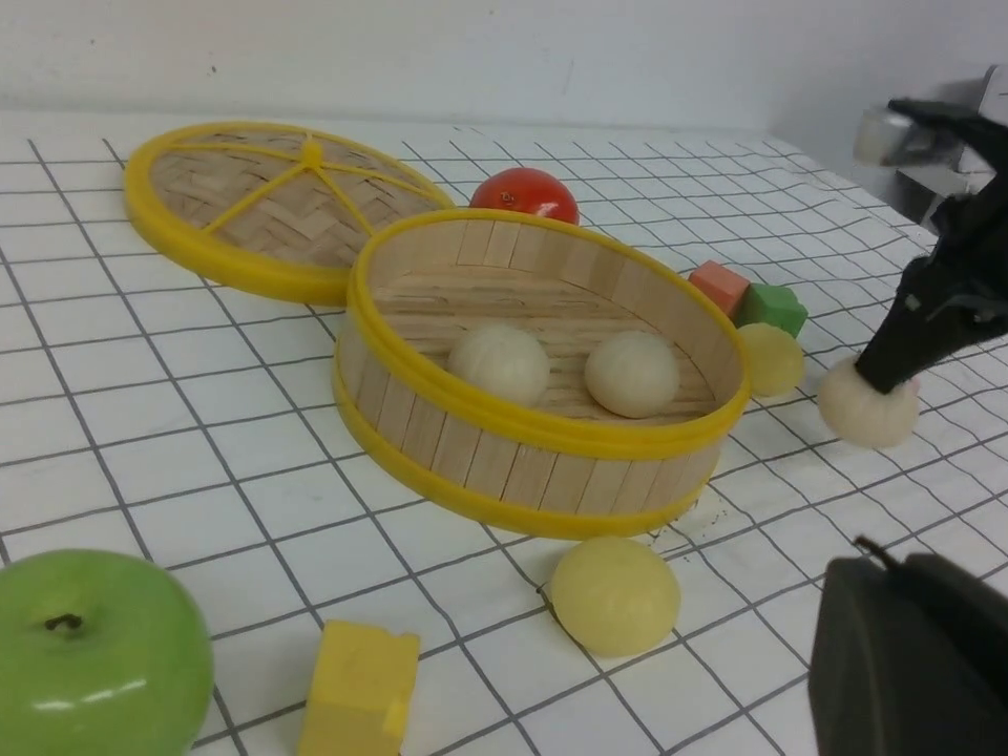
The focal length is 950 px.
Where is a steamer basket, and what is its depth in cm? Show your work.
Pixel: (561, 470)
Endpoints: (349, 314), (724, 438)
Size in the image = √((724 - 349)² + (438 - 314)²) = 395 px
Actual size ≈ 19.3 cm
Depth = focal length · actual size / size in the image = 950 · 19.3 / 395 = 46.4 cm
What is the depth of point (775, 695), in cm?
42.2
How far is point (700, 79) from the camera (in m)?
1.040
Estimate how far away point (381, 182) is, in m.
0.649
